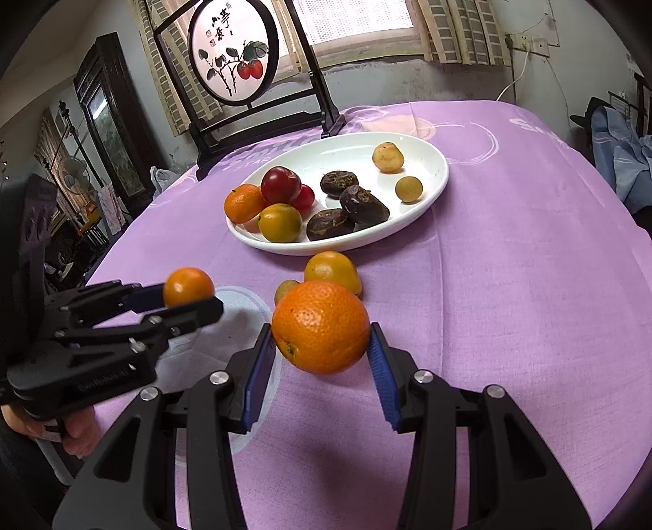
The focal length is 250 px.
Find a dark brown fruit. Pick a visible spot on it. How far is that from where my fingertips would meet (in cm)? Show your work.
Where the fingertips would meet: pixel (325, 335), depth ≈ 12.9 cm
Dark brown fruit: pixel (327, 223), depth ≈ 20.2 cm
Ahead = object depth - fingertip depth = 20.2 - 12.9 = 7.3 cm
Right of the fingertips ≈ 0.2 cm
Down from the fingertips ≈ -7.1 cm
Total distance = √(ahead² + right² + down²) = √(7.3² + 0.2² + (-7.1)²) = 10.2 cm
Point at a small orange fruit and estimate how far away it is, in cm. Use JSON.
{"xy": [320, 323], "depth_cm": 10.0}
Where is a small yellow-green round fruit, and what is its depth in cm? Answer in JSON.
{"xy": [408, 188], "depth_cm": 21.8}
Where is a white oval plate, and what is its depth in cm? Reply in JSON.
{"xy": [347, 151], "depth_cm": 34.1}
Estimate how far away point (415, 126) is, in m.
0.346
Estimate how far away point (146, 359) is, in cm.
8.1
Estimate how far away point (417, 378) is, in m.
0.074
